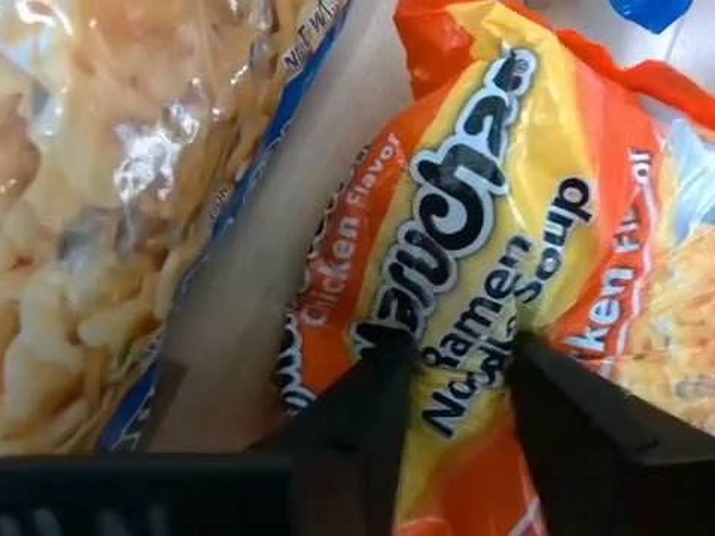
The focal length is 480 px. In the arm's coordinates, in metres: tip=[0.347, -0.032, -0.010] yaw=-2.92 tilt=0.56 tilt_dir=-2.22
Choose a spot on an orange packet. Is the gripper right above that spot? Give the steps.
Orange packet: at (531, 255)
Going straight down, the gripper lands at: (459, 357)
Gap right in the picture ≈ 0.000 m
Gap up in the picture ≈ 0.023 m
Picture right, in the arm's axes = (cos(yaw), sin(yaw)) = (cos(-2.92), sin(-2.92)) = (-0.976, -0.220)
Picture up, in the arm's axes = (-sin(yaw), cos(yaw)) = (0.220, -0.976)
Move = gap right × picture right + gap up × picture up = 0.000 × (-0.976, -0.220) + 0.023 × (0.220, -0.976) = (0.005, -0.022) m
New position = tip + move = (0.347, -0.032) + (0.005, -0.022) = (0.352, -0.054) m
Length of the move = √(0.005² + (-0.022)²) = 0.023 m
Lined up (within 0.02 m)? 0.023 ≥ 0.02, so no
